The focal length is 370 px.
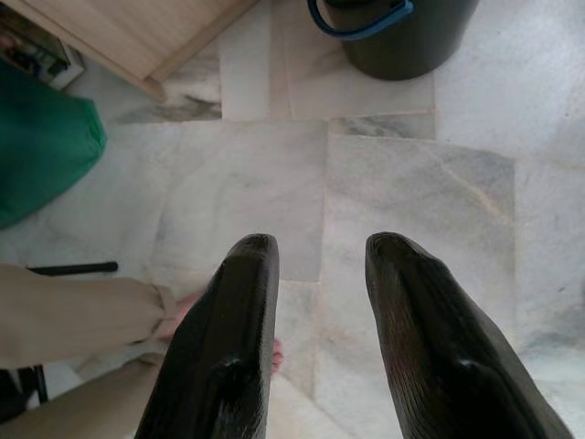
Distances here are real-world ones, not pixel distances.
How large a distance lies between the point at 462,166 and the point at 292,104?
349 mm

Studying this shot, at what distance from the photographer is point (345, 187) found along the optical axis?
697 millimetres

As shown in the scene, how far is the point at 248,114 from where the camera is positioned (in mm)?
790

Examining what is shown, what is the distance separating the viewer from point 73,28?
0.580 m

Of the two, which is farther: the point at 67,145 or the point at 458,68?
the point at 67,145

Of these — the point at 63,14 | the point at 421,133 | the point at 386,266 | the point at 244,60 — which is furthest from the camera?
the point at 244,60

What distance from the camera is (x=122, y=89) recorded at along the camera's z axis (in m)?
0.890

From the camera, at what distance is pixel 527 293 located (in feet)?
1.932

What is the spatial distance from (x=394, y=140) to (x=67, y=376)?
880 millimetres

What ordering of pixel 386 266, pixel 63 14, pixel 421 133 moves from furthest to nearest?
pixel 421 133
pixel 63 14
pixel 386 266

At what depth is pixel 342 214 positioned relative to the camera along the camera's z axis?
2.267 ft

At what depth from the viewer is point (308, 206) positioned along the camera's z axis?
28.07 inches

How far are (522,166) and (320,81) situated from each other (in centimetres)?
40.2

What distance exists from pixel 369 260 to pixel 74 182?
3.189ft

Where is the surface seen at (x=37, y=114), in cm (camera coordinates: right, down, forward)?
(-55.5, -21.8, 78.9)

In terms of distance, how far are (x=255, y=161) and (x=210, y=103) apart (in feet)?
0.589

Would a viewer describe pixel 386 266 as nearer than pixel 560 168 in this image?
Yes

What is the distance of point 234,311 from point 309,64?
2.550 feet

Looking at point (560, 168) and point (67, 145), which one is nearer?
point (560, 168)

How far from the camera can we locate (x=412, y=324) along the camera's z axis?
66 millimetres

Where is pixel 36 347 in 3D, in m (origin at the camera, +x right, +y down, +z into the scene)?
(-0.269, 0.135, 0.380)

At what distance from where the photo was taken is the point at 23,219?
3.030 feet

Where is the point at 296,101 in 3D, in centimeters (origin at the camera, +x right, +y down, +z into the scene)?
(-0.1, -23.7, 76.0)
